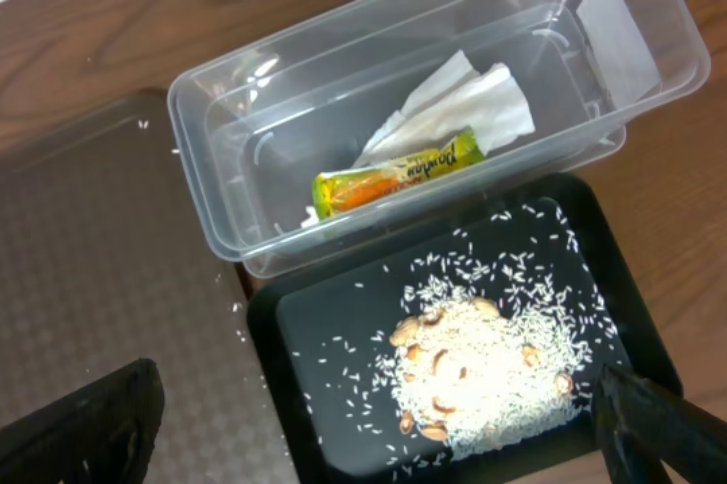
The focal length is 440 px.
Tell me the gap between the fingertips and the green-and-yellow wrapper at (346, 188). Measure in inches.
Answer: around 10 in
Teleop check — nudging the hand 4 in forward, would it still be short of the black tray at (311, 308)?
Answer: yes
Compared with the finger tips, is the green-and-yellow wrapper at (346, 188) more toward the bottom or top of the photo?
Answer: top
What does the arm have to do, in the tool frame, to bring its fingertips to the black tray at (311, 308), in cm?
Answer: 5 cm to the left, then 13 cm down, then 23 cm forward
